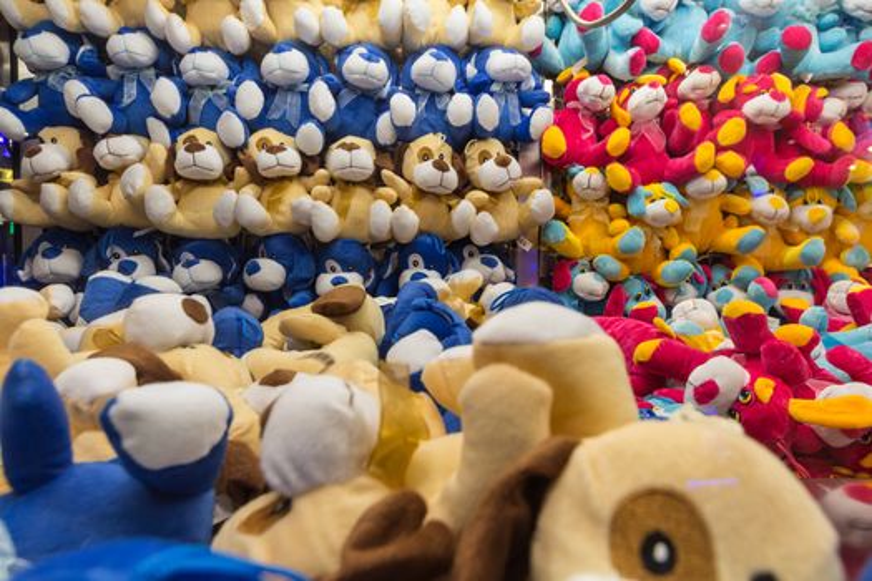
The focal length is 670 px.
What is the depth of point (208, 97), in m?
1.322
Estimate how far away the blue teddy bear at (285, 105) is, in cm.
132.9
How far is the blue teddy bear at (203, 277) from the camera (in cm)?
132.9
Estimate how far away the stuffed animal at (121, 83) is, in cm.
132.7
